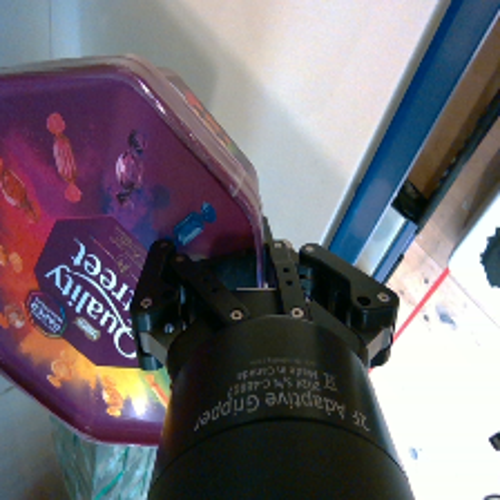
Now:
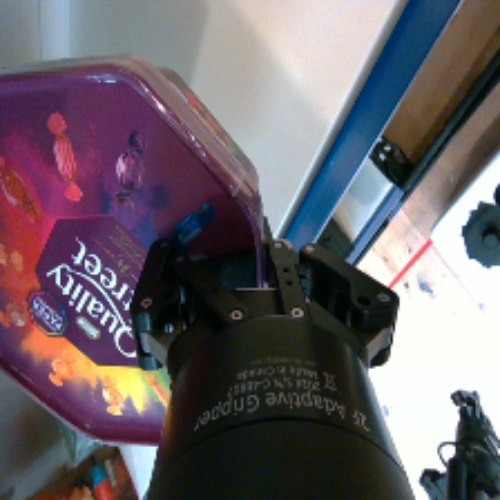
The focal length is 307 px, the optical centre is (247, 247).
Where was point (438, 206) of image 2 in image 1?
[453, 234]
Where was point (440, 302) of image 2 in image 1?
[462, 332]
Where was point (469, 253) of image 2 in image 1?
[490, 280]
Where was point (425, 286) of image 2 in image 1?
[445, 318]
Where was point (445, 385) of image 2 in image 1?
[477, 422]
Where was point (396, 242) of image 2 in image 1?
[411, 273]
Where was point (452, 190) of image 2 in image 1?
[465, 217]
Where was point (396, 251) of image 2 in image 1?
[412, 283]
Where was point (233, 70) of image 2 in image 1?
[244, 129]
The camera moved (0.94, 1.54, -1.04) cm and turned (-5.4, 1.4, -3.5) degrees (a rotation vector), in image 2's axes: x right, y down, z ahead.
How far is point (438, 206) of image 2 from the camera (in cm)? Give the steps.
Same point in image 1: (453, 234)
Lens distortion: too large to triangulate
Estimated depth ~ 86.5 cm
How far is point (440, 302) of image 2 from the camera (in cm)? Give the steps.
Same point in image 1: (462, 332)
Lens distortion: too large to triangulate
Estimated depth ~ 92.2 cm
